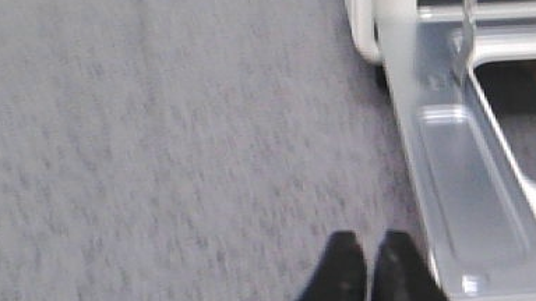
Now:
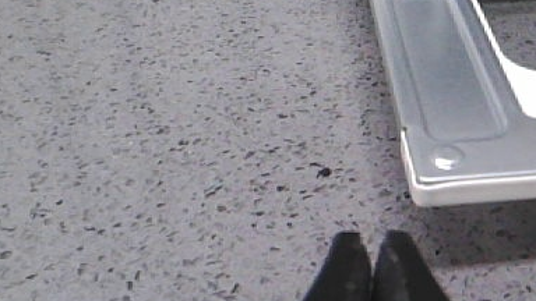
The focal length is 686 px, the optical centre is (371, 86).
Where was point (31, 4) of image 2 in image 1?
[78, 118]
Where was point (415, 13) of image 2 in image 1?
[440, 135]
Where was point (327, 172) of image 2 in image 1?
hidden
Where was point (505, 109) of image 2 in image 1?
[527, 231]
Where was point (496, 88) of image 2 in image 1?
[517, 210]
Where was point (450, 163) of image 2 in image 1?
[476, 287]
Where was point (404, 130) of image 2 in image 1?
[432, 251]
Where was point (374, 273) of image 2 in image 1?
on the gripper
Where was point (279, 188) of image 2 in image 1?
out of view
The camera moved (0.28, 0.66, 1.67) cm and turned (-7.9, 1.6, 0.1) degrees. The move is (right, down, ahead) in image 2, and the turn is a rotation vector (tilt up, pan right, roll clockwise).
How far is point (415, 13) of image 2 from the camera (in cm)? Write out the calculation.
Same point in image 1: (440, 135)
Lens distortion: small
With the camera's turn undone = (440, 135) rotated by (7.9, -1.6, -0.1) degrees = (421, 40)
Disparity in y = 40 - 13 = 27 px
Pixels from centre = 40 - 86 = -46 px
Depth = (focal length * move down - pixels from centre * move ahead) / disparity = (686 * 0.66 - (-46) * 1.67) / 27 = (452.76 - (-76.82)) / 27 = 529.58 / 27 = 19.6 cm
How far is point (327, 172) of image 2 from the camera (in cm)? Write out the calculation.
Same point in image 1: hidden, so can't triangulate
Depth by eye ≈ 20.4 cm
